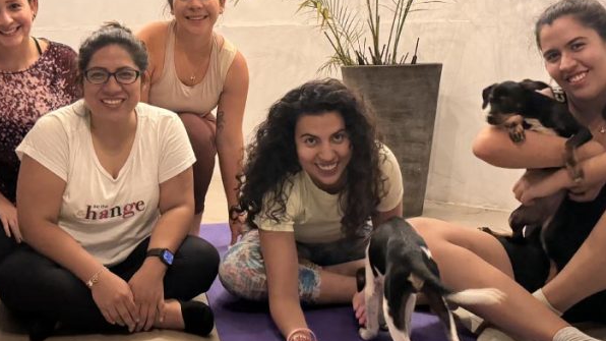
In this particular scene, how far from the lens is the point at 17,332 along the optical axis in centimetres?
211

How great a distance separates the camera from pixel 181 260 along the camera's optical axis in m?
2.18

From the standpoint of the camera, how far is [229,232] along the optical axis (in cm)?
343

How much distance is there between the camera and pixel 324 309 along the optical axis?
2346 mm

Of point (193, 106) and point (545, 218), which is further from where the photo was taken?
point (193, 106)

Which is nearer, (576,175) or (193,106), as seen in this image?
(576,175)

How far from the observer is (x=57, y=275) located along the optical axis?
202 centimetres

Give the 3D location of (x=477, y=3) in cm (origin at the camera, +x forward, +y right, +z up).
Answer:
(418, 96, 93)

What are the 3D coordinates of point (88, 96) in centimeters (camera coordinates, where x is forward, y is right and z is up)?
(205, -62, 22)

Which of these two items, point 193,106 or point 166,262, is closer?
point 166,262

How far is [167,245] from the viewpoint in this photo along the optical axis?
211cm

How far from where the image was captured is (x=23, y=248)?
83.3 inches

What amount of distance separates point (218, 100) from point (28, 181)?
1.09m

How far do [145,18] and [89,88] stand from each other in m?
3.11

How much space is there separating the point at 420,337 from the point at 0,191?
1.60 m

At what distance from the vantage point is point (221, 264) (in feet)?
7.92

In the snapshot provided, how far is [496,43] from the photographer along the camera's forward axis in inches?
161

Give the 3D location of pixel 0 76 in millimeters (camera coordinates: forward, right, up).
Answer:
(2536, -1106, 344)

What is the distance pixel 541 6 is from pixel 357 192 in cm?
222

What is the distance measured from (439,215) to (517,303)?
206cm

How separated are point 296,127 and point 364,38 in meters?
2.94
